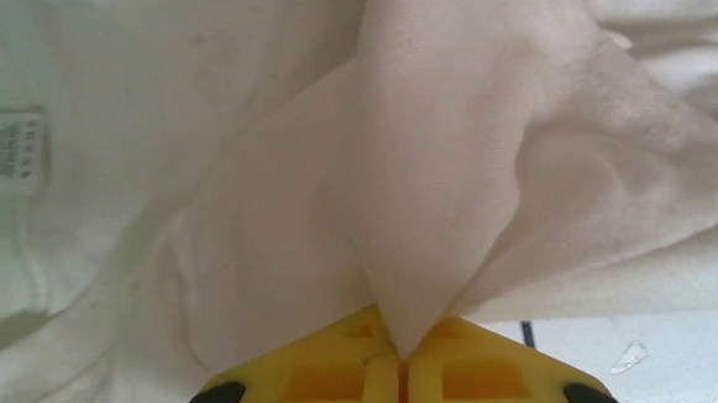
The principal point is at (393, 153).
Operator: Find x, y, z, in cm, such that the sewn white care label is at the fingertip point plus (x, y, z) along the camera axes x forward, y right, z up.
Robot: (9.5, -14.6, 4.4)
